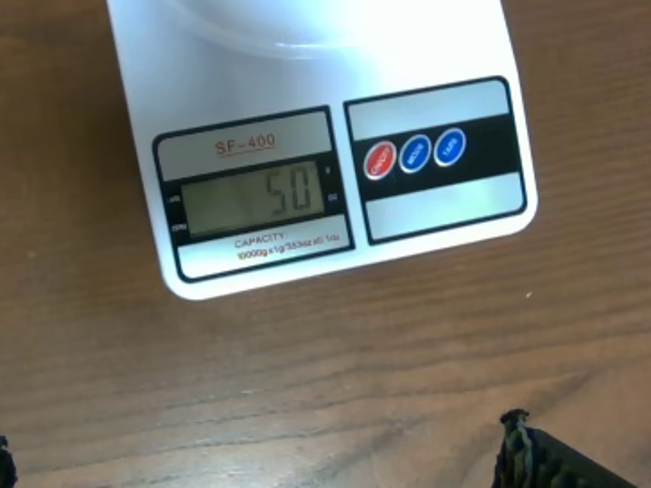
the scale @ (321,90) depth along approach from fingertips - 15.3 cm.
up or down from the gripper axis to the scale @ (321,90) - Up.
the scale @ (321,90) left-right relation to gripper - Right.
